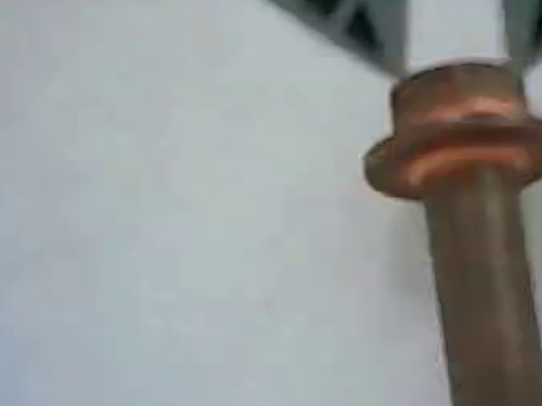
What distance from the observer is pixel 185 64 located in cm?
16.1

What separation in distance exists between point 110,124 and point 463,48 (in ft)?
0.267

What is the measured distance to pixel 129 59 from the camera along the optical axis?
0.523 feet

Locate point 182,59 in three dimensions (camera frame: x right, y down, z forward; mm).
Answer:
(-20, -32, 160)

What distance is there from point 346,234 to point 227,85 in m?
0.048

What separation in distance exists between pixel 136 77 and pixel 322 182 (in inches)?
1.99

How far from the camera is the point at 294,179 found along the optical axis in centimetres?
17.4

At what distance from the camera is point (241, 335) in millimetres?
191

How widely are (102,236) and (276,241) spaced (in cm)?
4.3

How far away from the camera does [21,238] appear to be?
0.175m

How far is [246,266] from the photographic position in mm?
183

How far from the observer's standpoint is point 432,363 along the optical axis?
0.199 metres

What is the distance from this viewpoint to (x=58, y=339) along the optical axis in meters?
0.187

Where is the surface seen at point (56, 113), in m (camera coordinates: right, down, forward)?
(-0.049, -0.020, 0.163)
